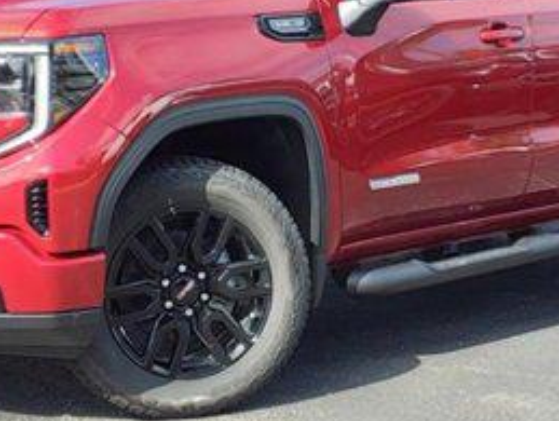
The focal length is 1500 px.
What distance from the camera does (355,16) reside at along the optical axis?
5.10 metres

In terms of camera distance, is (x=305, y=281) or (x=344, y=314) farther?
(x=344, y=314)

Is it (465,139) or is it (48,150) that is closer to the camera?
(48,150)

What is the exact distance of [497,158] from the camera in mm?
5686

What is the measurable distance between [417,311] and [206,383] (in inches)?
73.1

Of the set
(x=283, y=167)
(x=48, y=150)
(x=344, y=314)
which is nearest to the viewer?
(x=48, y=150)

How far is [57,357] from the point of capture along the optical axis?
454 centimetres

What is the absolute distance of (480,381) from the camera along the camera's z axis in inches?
209

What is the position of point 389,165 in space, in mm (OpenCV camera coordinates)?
(388, -160, 5270)

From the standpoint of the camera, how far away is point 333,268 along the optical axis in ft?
17.7

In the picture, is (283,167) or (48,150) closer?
(48,150)

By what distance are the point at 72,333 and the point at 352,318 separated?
2129 millimetres

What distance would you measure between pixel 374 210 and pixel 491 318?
1.29 meters

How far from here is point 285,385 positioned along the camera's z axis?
5.23 m

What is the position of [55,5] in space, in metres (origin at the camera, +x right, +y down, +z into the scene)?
(-0.67, -0.61, 4.45)

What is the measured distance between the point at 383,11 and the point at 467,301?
1921 mm

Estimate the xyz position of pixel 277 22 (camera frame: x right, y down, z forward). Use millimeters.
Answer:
(-7, -620, 4927)

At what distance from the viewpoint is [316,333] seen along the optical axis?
605 centimetres

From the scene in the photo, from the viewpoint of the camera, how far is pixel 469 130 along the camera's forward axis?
5546 mm

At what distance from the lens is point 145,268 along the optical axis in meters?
4.73

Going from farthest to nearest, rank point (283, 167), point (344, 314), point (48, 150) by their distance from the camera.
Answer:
point (344, 314) → point (283, 167) → point (48, 150)

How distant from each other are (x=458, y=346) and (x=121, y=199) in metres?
1.79

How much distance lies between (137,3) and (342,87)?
84 cm
